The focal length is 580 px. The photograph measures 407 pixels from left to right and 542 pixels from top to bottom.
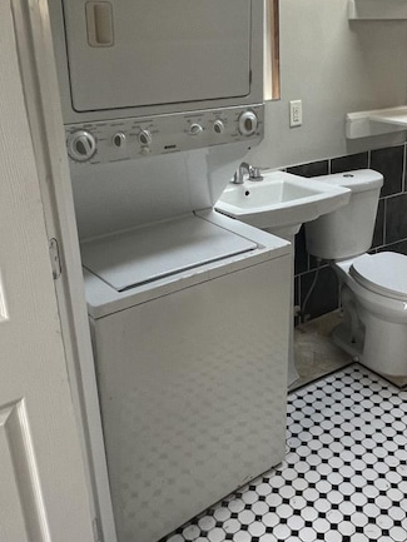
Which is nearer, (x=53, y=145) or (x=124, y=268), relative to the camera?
(x=53, y=145)

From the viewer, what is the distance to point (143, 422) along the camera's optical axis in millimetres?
1660

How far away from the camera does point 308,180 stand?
237 cm

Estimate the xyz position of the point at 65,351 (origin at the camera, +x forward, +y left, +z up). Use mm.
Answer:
(1324, 296, -170)

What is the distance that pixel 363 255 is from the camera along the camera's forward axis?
2.64 m

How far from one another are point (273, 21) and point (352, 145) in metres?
0.77

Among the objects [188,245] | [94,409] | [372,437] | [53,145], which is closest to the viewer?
[53,145]

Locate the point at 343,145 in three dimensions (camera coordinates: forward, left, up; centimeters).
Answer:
(277, -70, 62)

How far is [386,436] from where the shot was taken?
2.23 meters

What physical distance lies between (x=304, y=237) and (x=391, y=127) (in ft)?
2.36

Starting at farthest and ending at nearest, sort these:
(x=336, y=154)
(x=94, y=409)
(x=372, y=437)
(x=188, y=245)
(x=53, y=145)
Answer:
(x=336, y=154), (x=372, y=437), (x=188, y=245), (x=94, y=409), (x=53, y=145)

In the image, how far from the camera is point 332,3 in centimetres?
249

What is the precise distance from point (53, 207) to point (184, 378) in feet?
2.26

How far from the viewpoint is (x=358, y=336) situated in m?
2.73

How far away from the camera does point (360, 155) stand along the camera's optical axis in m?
2.84

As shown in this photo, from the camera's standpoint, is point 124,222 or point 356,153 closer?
point 124,222

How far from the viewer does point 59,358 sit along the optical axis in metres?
1.25

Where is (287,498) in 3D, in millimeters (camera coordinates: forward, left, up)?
(1996, -287, -754)

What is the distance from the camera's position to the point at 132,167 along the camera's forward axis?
1.80 metres

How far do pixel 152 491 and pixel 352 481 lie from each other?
73 cm

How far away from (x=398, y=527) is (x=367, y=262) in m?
1.10

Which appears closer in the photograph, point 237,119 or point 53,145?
point 53,145

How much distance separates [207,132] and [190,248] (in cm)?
35
